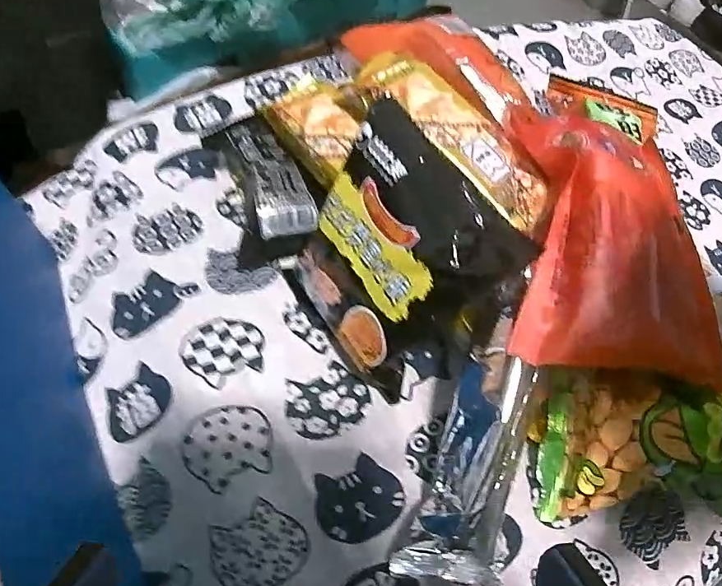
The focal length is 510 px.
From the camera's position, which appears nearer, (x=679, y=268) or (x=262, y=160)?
(x=679, y=268)

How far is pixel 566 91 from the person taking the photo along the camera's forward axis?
31.6cm

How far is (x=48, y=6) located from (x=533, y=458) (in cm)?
47.4

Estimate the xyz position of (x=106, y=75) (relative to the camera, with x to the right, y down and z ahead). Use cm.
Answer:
(-22.2, -21.2, 39.1)

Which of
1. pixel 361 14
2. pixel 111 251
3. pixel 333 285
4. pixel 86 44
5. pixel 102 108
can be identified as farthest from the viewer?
pixel 361 14

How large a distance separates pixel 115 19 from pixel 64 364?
43.3 centimetres

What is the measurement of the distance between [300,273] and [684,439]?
0.614ft

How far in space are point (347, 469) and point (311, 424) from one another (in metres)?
0.026

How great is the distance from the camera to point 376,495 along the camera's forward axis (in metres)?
0.203

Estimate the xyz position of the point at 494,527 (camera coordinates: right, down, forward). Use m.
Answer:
(0.054, 0.090, 0.178)

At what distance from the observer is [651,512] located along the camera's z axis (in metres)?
0.189

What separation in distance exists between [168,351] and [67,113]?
295mm

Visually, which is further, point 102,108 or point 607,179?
point 102,108

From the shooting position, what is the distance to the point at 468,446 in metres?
0.186

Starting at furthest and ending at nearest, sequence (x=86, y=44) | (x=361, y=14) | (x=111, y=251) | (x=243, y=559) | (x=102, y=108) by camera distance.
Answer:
(x=361, y=14), (x=102, y=108), (x=86, y=44), (x=111, y=251), (x=243, y=559)

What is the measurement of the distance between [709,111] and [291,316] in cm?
42.7

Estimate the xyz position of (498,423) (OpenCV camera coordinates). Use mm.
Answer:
(52, 47, 180)

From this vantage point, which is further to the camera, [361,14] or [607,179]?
[361,14]

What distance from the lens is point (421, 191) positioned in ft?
0.612

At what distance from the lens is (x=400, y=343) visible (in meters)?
0.204

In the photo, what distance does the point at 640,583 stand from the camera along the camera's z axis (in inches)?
6.61

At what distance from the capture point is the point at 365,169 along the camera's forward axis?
19.7 centimetres

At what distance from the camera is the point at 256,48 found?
453mm
